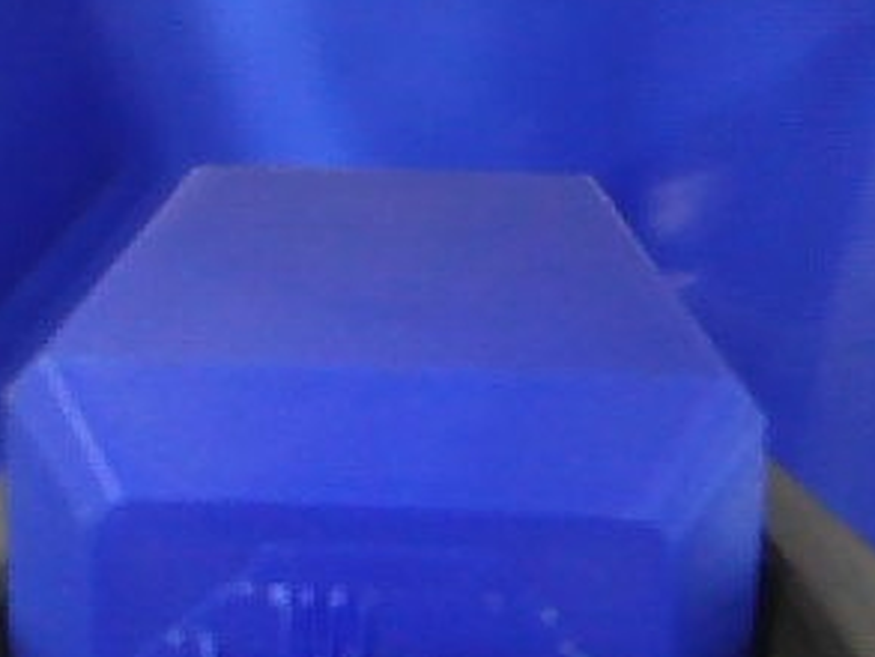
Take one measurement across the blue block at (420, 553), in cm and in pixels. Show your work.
True span: about 4.8 cm
Edge pixels: (13, 553), (757, 553)
Apparent span = 757 - 13 = 744 px
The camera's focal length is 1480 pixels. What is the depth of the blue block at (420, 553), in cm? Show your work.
Distance = focal length * true span / apparent span = 1480 * 4.8 / 744 = 9.5 cm
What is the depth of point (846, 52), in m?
0.47
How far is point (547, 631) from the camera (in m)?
0.09
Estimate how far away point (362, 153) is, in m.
0.59
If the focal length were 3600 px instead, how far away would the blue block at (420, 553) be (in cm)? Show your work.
Distance = focal length * true span / apparent span = 3600 * 4.8 / 744 = 23.2 cm
